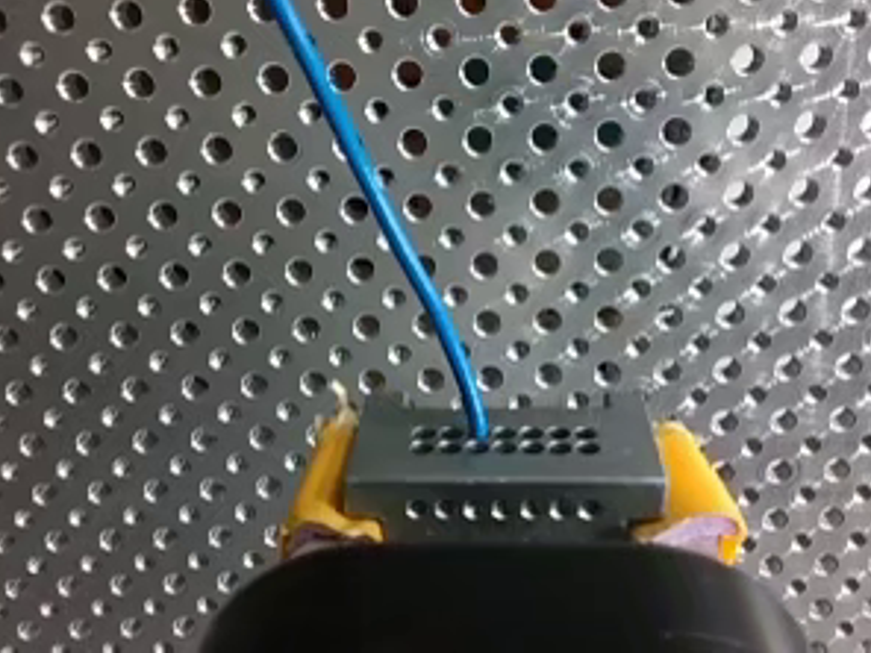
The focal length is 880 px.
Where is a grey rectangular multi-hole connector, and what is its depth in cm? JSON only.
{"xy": [498, 457], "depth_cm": 11.6}
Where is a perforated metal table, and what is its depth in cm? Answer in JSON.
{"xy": [819, 242], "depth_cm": 28.4}
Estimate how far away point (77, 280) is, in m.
0.289
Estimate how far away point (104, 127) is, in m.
0.271
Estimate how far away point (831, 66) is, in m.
0.263
